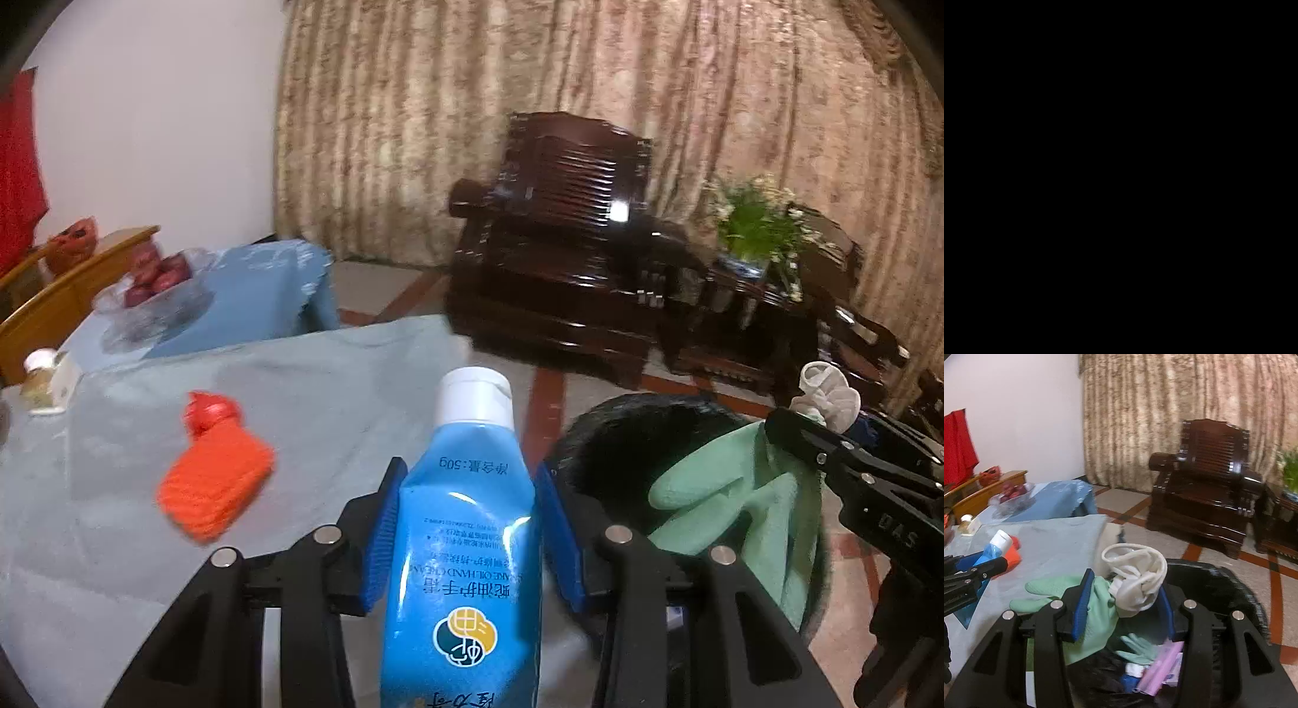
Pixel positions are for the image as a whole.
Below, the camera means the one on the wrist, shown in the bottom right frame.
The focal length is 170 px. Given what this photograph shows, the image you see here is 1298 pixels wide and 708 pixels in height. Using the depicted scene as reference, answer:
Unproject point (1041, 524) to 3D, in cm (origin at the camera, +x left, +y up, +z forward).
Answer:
(26.3, 2.1, 50.9)

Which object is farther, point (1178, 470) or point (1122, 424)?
point (1122, 424)

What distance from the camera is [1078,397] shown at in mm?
1874

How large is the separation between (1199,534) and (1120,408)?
183.5 cm

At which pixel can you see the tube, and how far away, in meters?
(993, 549), 0.156 meters

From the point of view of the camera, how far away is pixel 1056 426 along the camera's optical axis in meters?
1.825

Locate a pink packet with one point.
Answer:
[1161,667]

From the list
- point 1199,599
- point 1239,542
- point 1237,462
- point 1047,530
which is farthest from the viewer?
point 1237,462

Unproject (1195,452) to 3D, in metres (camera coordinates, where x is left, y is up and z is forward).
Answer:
(-0.720, 0.766, 1.386)

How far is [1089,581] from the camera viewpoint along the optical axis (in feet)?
0.348

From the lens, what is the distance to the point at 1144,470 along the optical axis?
2.042 metres

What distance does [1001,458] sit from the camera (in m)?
1.380

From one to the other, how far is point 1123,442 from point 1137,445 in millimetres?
204

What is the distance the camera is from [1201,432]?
51.00 inches

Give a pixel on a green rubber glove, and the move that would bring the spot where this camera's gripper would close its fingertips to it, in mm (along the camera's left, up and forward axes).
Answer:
[1101, 610], offset (16, -14, -30)

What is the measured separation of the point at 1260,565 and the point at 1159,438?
5.562ft

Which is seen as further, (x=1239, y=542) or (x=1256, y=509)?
(x=1256, y=509)

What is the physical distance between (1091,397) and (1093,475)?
1.270 meters

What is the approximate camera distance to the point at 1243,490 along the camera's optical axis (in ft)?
2.811

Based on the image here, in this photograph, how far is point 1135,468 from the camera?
82.31 inches

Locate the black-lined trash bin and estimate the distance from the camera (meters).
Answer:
(1218, 571), 0.284 meters
